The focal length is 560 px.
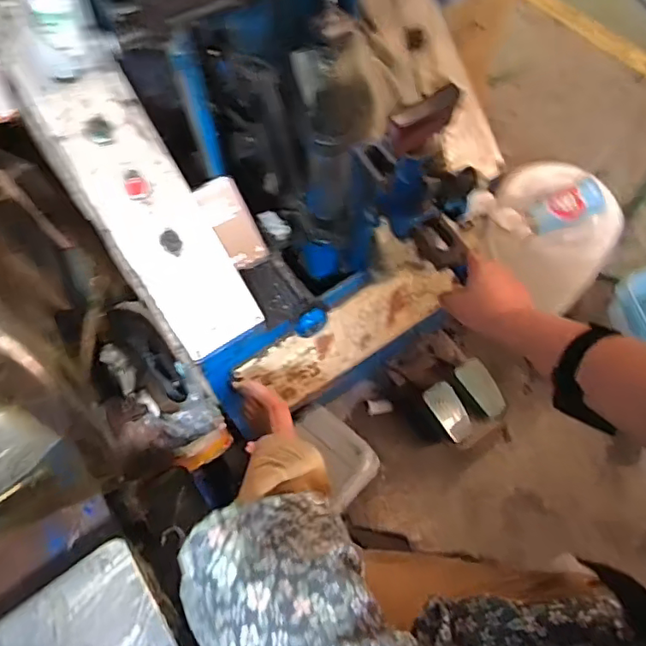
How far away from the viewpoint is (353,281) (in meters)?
0.986

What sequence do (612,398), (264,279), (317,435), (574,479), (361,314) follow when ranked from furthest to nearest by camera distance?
1. (574,479)
2. (317,435)
3. (361,314)
4. (264,279)
5. (612,398)

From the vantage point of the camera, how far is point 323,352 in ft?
3.636

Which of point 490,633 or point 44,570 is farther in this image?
point 44,570

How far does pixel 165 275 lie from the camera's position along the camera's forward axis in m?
0.839

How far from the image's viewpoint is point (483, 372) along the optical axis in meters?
1.404

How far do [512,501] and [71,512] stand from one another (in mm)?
1054

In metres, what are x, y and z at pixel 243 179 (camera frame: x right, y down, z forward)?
(-0.185, -0.335, 1.300)

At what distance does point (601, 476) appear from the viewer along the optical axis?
1352 millimetres

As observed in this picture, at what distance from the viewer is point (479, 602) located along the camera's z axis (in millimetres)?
524

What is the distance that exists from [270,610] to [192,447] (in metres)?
0.669

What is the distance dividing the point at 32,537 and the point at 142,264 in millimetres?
390

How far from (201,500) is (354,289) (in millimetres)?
522

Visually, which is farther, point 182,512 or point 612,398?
point 182,512

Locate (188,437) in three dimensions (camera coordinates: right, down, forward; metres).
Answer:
(-0.281, 0.239, 1.167)

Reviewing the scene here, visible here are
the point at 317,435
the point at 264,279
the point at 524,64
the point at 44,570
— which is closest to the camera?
the point at 44,570

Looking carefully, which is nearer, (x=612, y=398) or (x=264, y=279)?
(x=612, y=398)

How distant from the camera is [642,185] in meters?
1.738

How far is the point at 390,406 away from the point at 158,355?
0.627 meters

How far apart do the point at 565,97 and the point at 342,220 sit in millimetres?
1320

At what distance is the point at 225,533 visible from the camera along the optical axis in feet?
1.610

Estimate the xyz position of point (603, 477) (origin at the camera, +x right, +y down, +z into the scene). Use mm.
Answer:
(677, 371, 1347)

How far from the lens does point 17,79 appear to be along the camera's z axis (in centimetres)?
73.3
